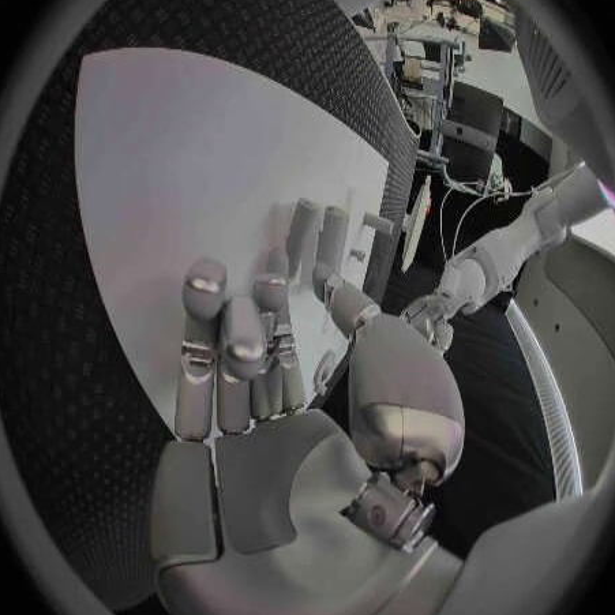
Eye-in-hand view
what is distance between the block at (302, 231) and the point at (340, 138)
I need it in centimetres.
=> I'd say 8.9 centimetres.
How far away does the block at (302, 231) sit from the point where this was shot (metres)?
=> Roughly 0.136 metres.
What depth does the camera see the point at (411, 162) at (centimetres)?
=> Approximately 43.8 centimetres.
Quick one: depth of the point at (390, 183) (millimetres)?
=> Depth: 327 millimetres.
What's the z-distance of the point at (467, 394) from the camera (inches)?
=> I'd estimate 41.2 inches.
